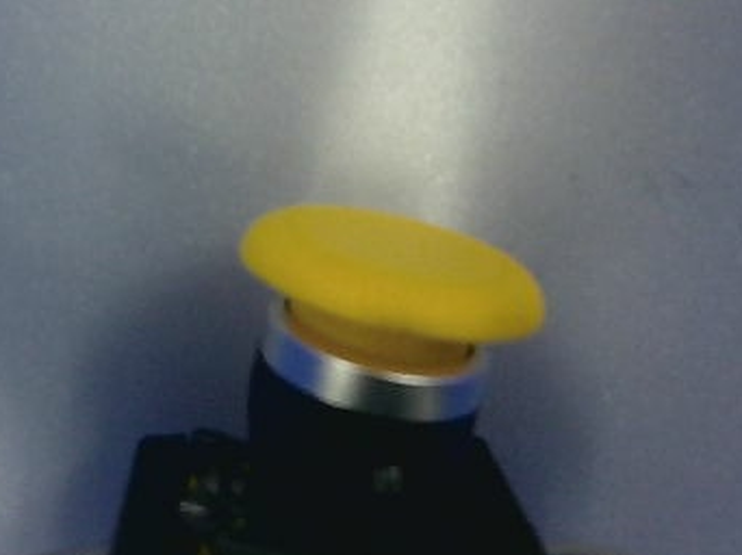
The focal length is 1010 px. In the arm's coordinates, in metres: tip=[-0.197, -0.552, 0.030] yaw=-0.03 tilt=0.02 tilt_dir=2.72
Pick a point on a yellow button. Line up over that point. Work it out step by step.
Yellow button: at (389, 276)
Spot straight below the gripper: (310, 499)
Error right in the picture ≈ 0.011 m
Error up in the picture ≈ 0.040 m
Picture right, in the arm's axes = (cos(yaw), sin(yaw)) = (cos(-0.03), sin(-0.03)) = (1.000, -0.030)
Picture up, in the arm's axes = (-sin(yaw), cos(yaw)) = (0.030, 1.000)
Move = error right × picture right + error up × picture up = 0.011 × (1.000, -0.030) + 0.040 × (0.030, 1.000) = (0.012, 0.040) m
Goal = tip + move = (-0.197, -0.552) + (0.012, 0.040) = (-0.185, -0.512) m
Length of the move = √(0.012² + 0.040²) = 0.042 m
Lined up before moving (within 0.02 m)? 0.042 ≥ 0.02, so no
